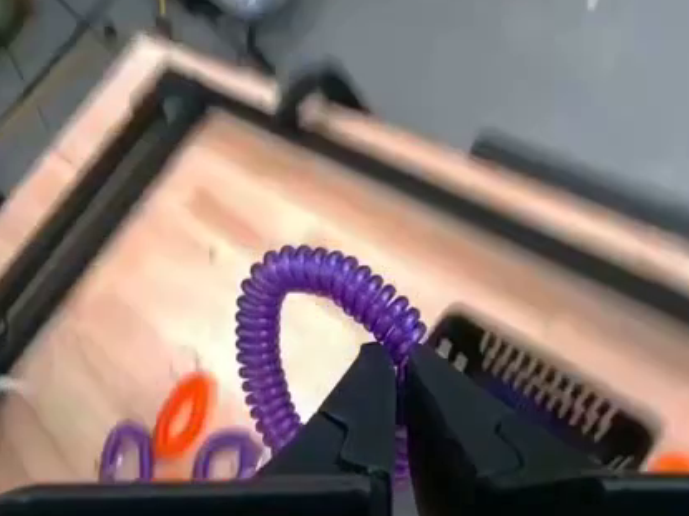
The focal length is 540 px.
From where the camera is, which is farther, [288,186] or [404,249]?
[288,186]

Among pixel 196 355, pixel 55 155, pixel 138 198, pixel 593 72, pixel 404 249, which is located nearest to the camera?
pixel 404 249

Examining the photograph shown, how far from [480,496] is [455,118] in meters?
1.48

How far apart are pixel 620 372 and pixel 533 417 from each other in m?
0.06

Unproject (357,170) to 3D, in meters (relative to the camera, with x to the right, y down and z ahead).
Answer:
(0.010, -0.068, 0.421)

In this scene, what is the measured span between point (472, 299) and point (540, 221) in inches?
2.52

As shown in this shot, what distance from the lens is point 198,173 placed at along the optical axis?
49.8 cm

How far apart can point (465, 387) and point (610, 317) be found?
0.26 metres

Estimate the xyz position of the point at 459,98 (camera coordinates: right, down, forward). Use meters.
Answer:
(0.312, -0.433, 1.478)

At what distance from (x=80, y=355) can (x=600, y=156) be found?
1.17m

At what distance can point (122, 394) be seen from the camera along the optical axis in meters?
0.42

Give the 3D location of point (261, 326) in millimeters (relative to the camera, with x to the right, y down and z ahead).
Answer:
(-19, 15, 122)

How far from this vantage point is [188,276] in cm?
44.8

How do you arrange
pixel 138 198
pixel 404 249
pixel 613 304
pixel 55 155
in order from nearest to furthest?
pixel 613 304
pixel 404 249
pixel 138 198
pixel 55 155

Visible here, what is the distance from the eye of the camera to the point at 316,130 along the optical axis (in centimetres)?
44.5

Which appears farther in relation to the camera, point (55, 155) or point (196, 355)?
point (55, 155)

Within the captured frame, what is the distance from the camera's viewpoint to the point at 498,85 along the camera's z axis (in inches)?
56.78

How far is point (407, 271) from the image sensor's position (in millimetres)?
370

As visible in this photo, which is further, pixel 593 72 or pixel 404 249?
pixel 593 72

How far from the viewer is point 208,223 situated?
0.47 m

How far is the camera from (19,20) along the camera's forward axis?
9.080 ft

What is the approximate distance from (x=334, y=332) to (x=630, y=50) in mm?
1311

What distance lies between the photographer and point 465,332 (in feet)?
0.93
